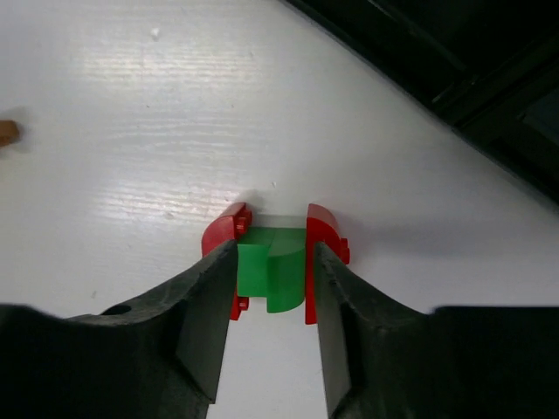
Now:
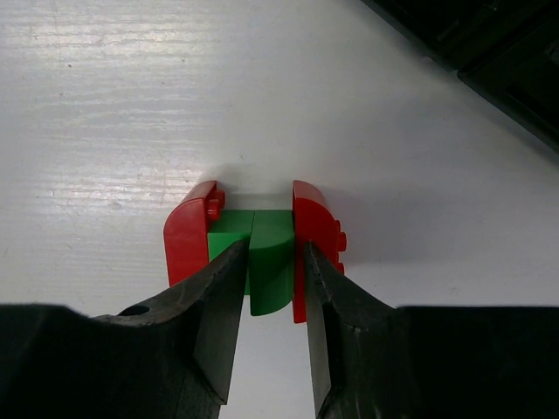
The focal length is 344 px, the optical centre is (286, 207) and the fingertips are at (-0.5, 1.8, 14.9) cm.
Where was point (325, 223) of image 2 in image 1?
[331, 240]
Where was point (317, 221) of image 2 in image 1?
[325, 237]
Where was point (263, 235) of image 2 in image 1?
[280, 246]
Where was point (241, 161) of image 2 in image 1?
[270, 187]
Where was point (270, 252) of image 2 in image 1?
[284, 259]
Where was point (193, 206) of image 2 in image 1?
[225, 222]
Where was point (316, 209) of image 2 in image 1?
[325, 229]
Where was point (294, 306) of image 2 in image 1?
[306, 308]
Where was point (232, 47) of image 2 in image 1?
[271, 97]
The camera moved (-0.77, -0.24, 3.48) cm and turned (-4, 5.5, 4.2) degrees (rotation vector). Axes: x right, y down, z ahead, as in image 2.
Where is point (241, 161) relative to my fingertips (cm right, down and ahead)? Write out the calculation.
Same point in image 1: (270, 187)
Lens distortion: small
Without the rotation = (270, 187) rotated by (4, -5.5, -4.2) degrees = (234, 165)
Disparity in x = 234 - 241 = -7 px, too small to triangulate
Estimated depth ≈ 17.1 cm
Right of the camera = (x - centre x) × depth / focal length = (241 - 286) × 17.1 / 344 = -2.2 cm
Down from the camera = (y - centre y) × depth / focal length = (161 - 207) × 17.1 / 344 = -2.3 cm
From the fingertips = (right, down, depth) - fingertips = (-2.2, -2.3, 17.1) - (-0.5, 1.8, 14.9) = (-1.7, -4.1, 2.2) cm
Would the fingertips close on that exact spot? no
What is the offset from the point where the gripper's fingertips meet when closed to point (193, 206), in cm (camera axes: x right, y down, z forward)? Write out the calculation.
Same point in image 1: (225, 222)
Lens distortion: small
Without the rotation = (225, 222) rotated by (4, -5.5, -4.2) degrees = (191, 204)
Disparity in x = 191 - 193 = -2 px, too small to triangulate
Estimated depth ≈ 14.6 cm
Right of the camera = (x - centre x) × depth / focal length = (193 - 286) × 14.6 / 344 = -3.9 cm
Down from the camera = (y - centre y) × depth / focal length = (206 - 207) × 14.6 / 344 = 0.0 cm
From the fingertips = (right, down, depth) - fingertips = (-3.9, 0.0, 14.6) - (-0.5, 1.8, 14.9) = (-3.4, -1.8, -0.3) cm
Would the fingertips close on that exact spot? maybe
